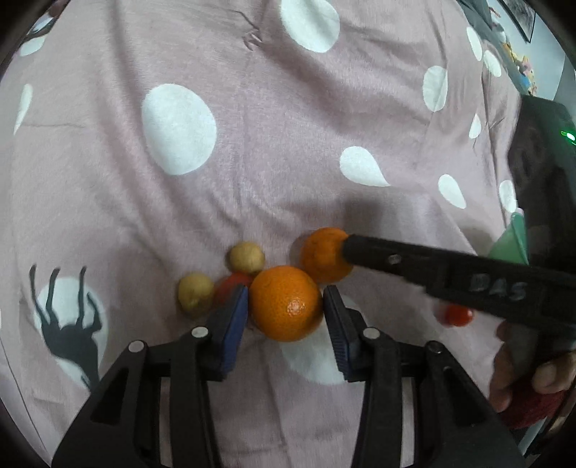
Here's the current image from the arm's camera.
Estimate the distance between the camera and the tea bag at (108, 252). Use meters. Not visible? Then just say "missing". missing
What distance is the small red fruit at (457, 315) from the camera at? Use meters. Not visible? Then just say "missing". Relative to the camera, the small red fruit at (457, 315) sits at a depth of 0.141 meters.
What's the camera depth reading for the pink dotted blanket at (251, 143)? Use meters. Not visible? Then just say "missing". Seen from the camera, the pink dotted blanket at (251, 143) lies at a depth of 0.167 meters.
